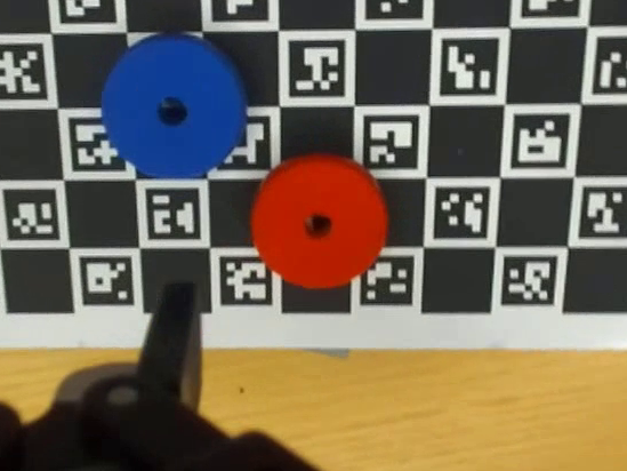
1. Which direction should the orange-red disc at pixel <340, 188> be nudged, right or left, to bring it sideways toward the blue disc at pixel <145, 85> in the picture?
left
2. Viewing this photo the right way up, on which side of the blue disc at pixel <145, 85> does the orange-red disc at pixel <340, 188> appear: right or left?
right
3. Using top-left origin pixel coordinates, which of the blue disc at pixel <145, 85> or the orange-red disc at pixel <340, 188> has the minimum vertical coordinate?
the blue disc
